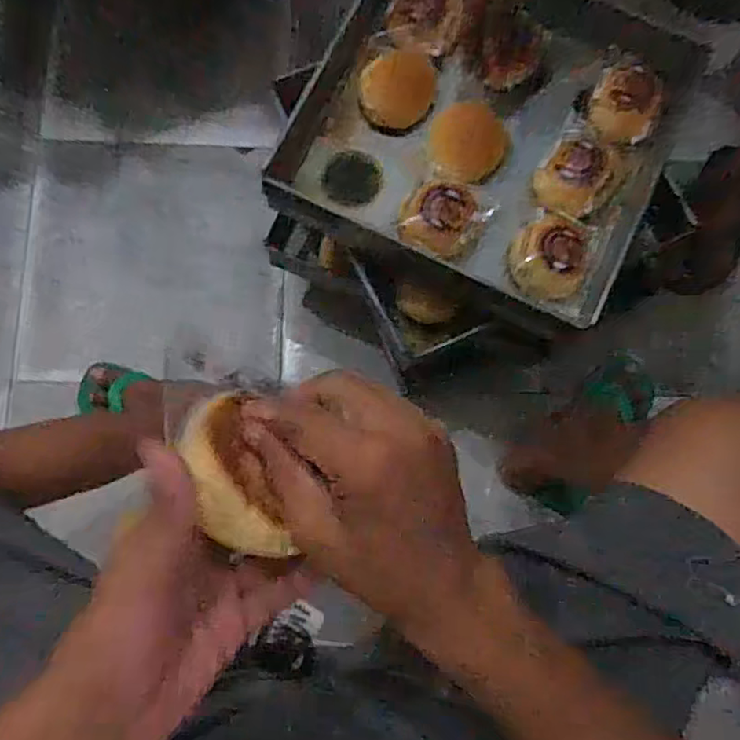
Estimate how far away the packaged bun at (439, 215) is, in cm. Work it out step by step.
Endpoints: (406, 201), (476, 242)
Real span ≈ 9.8 cm
Apparent span = √((476 - 406)² + (242 - 201)²) = 81 px
Focal length ≈ 610 px
Depth = focal length · real span / apparent span = 610 · 9.8 / 81 = 73.8 cm
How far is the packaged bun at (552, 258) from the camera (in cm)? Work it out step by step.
Endpoints: (547, 212), (547, 303)
Real span ≈ 10.7 cm
Apparent span = 303 - 212 = 91 px
Depth = focal length · real span / apparent span = 610 · 10.7 / 91 = 71.7 cm
